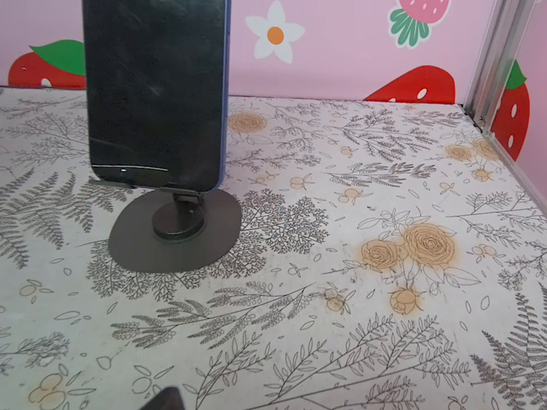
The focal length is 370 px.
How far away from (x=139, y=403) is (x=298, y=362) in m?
0.076

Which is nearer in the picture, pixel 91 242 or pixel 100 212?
pixel 91 242

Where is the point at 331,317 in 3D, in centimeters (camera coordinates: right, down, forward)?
(3.6, 6.4, 22.4)

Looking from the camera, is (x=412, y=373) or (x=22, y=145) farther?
(x=22, y=145)

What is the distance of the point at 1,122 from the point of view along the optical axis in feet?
1.289

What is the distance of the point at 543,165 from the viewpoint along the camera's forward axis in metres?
0.356

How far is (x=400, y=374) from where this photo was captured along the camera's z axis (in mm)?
195

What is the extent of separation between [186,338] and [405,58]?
39.1 centimetres

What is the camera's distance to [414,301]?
8.95 inches

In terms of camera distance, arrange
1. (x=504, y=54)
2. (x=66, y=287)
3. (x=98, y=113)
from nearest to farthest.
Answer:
(x=98, y=113) < (x=66, y=287) < (x=504, y=54)

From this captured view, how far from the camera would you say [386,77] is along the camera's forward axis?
1.509 feet

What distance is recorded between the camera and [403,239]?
0.267 metres

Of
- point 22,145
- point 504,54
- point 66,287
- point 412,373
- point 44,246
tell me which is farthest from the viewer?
point 504,54

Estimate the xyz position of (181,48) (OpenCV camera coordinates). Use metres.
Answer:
(-0.045, -0.077, 0.212)

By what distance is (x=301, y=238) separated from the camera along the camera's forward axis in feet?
0.895

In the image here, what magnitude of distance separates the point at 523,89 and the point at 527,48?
45 mm

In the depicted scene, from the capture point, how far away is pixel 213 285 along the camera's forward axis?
24.8 cm

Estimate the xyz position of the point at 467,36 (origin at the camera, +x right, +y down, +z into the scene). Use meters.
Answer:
(0.244, -0.201, 0.422)

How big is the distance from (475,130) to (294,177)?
22.7 cm

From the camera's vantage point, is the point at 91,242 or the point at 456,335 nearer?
the point at 456,335

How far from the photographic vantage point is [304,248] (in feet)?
0.875

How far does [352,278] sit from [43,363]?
0.166m

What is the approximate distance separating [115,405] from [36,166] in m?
0.213
